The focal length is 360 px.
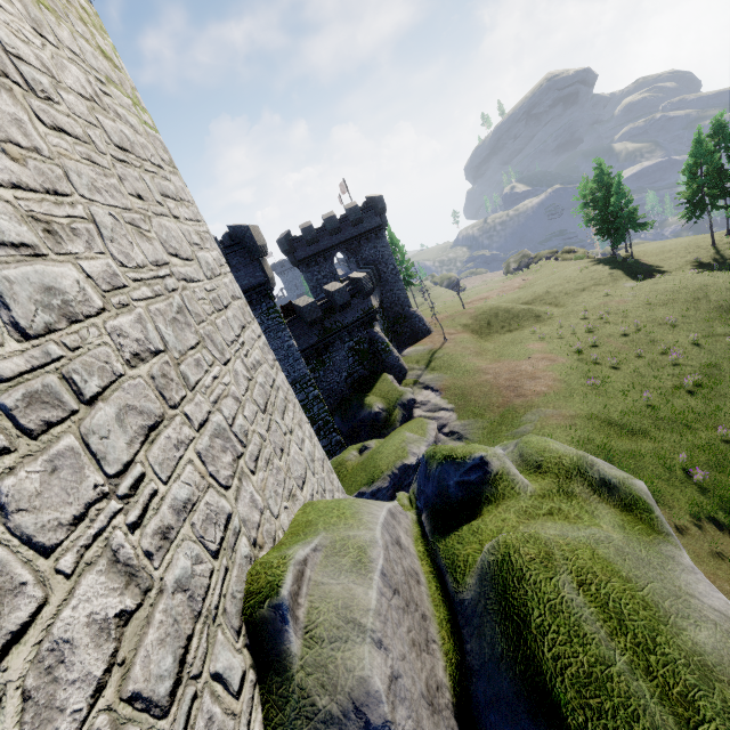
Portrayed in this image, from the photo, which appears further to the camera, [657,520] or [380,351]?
[380,351]

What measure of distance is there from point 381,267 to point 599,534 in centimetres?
3807

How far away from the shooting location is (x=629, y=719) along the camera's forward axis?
252cm

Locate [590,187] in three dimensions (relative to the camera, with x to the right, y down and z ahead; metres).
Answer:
(32.44, -25.54, 52.56)

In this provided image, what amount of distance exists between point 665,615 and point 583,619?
925mm

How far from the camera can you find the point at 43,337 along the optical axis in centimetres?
207

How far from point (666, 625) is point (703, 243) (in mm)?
60491

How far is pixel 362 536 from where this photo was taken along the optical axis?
3.96 m

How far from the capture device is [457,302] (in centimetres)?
6166

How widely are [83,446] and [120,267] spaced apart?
1799 mm

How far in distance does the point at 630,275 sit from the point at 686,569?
4670 centimetres

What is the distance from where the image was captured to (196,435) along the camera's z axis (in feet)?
10.5

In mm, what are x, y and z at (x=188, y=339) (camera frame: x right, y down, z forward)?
(-1858, -271, 3848)

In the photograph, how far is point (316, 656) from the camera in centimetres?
276

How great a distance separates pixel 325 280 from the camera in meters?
39.8

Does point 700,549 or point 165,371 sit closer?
point 165,371

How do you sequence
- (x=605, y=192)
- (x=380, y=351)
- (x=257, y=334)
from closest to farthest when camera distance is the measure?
(x=257, y=334) < (x=380, y=351) < (x=605, y=192)

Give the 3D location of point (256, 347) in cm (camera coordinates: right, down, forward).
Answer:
(-185, -30, 620)

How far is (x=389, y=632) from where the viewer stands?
3166 mm

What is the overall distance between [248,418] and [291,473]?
121 centimetres

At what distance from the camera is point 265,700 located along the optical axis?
255 cm

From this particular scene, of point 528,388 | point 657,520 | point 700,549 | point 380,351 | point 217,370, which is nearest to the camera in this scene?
point 217,370

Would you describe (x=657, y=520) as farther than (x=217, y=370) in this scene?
Yes
